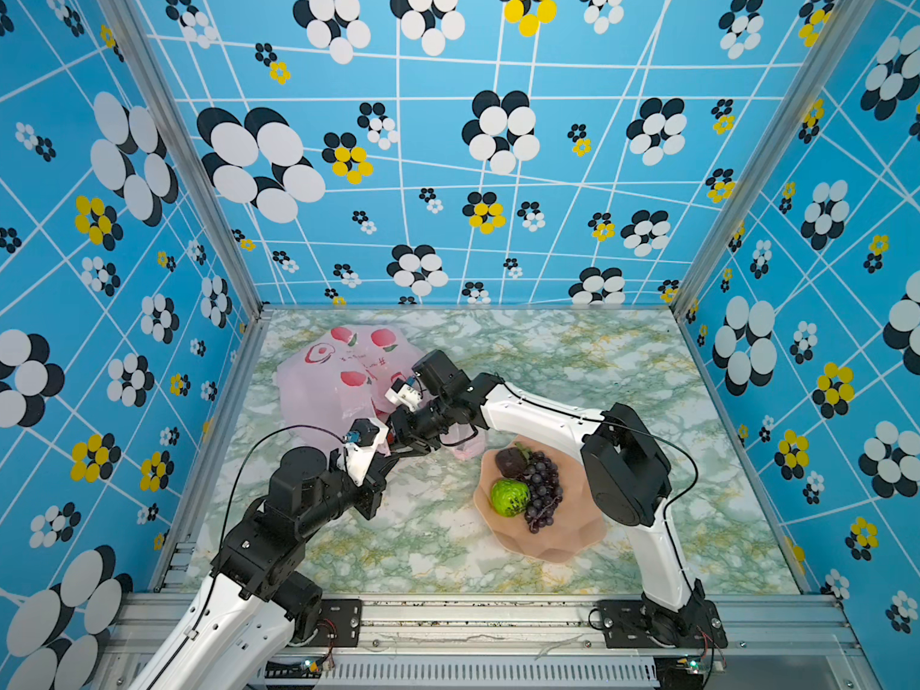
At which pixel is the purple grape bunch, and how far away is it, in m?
(543, 505), 0.830 m
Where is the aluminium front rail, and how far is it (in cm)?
(434, 641), 73.9 cm
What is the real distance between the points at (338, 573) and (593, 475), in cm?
52.6
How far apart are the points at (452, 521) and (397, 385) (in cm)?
28.8
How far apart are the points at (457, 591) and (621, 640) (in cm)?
27.9
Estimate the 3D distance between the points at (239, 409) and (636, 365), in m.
0.966
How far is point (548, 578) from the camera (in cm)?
80.2
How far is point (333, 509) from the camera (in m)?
0.610
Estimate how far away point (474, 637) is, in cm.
74.2
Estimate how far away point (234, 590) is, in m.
0.496
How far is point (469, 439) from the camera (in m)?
0.754
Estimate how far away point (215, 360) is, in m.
1.130
